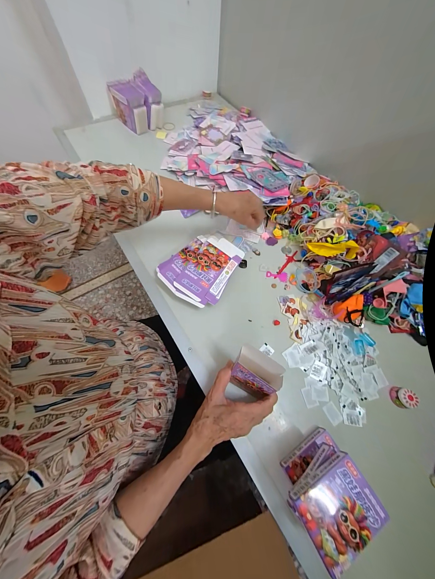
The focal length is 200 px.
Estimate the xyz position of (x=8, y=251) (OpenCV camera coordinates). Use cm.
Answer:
(-18.7, -3.4, 17.6)

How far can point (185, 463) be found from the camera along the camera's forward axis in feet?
0.917

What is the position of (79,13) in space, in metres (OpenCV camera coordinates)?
(-0.385, -0.778, 0.545)

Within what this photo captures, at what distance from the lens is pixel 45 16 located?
1.796 feet

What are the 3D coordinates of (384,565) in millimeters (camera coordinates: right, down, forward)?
(271, 445, 316)

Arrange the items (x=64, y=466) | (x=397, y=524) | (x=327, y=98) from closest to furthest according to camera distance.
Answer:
(x=64, y=466) → (x=397, y=524) → (x=327, y=98)

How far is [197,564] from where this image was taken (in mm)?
236

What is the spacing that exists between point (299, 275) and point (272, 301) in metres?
0.093

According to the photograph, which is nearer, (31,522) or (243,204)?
(31,522)

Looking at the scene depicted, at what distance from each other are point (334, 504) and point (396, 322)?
0.360 meters

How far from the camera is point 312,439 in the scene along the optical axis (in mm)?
316

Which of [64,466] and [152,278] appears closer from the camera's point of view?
[64,466]

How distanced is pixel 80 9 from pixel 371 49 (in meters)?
0.767

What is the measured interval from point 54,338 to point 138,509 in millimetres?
259

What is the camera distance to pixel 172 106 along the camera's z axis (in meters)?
0.737

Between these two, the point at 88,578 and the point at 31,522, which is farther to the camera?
the point at 88,578

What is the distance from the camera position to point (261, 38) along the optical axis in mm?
312

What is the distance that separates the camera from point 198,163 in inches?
22.22

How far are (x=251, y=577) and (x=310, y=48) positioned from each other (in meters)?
0.750

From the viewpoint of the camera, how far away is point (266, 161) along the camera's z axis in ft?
1.894

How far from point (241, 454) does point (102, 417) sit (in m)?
0.223

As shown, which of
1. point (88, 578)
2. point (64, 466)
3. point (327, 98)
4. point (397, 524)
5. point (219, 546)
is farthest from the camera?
point (327, 98)

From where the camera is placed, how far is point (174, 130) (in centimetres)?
67.7
